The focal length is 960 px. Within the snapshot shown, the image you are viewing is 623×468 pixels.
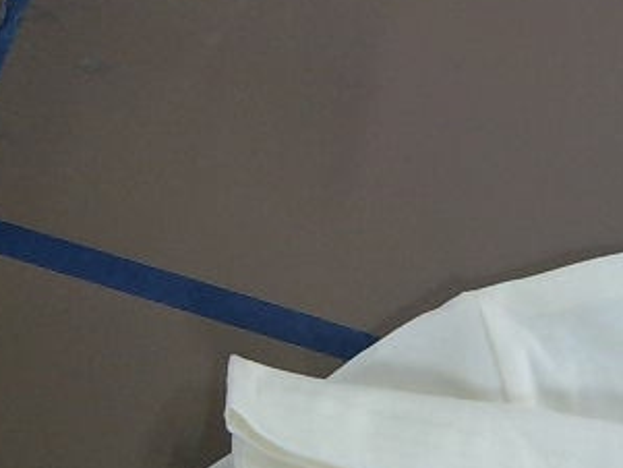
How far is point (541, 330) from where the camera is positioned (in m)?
0.297

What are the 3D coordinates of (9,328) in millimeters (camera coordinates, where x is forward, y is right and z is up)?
(307, -91, -28)

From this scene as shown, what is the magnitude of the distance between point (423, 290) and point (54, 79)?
0.448ft

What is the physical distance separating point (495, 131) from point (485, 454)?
10.2cm

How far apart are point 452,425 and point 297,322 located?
0.188 feet

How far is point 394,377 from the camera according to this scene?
0.297 metres

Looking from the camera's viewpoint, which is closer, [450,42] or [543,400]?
[543,400]

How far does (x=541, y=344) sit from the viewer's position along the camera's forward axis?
0.297 meters

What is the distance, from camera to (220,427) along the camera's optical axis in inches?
11.91

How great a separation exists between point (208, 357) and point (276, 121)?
0.254 feet

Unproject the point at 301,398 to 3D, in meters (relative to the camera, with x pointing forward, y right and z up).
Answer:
(0.289, -0.003, -0.048)

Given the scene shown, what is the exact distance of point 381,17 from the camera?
12.50 inches

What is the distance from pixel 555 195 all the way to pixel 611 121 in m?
0.032

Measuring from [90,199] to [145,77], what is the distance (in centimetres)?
4.3

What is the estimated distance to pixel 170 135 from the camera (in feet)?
1.028

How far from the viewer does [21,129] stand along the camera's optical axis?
31.4cm

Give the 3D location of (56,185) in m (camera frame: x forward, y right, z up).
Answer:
(0.312, -0.080, 0.016)

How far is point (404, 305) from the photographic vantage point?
1.009 feet

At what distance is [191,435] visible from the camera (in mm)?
303
